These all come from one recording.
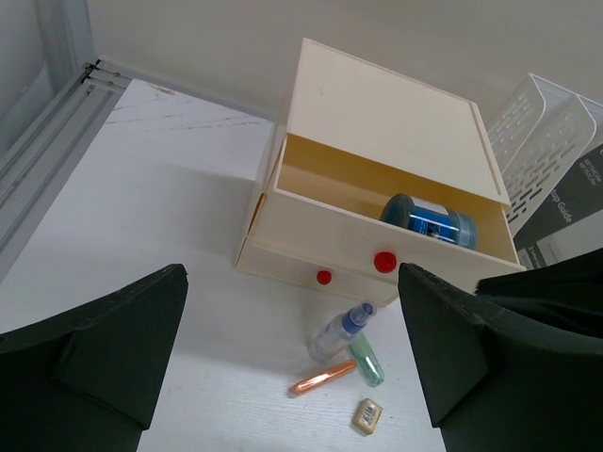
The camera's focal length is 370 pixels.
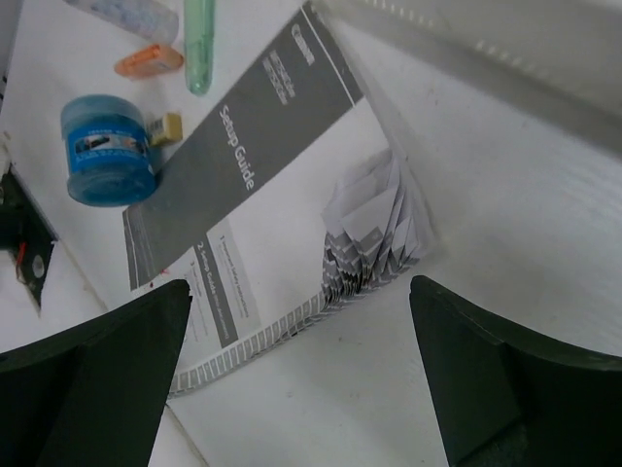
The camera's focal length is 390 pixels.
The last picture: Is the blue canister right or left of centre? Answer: Left
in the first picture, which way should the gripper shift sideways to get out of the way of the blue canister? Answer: Left
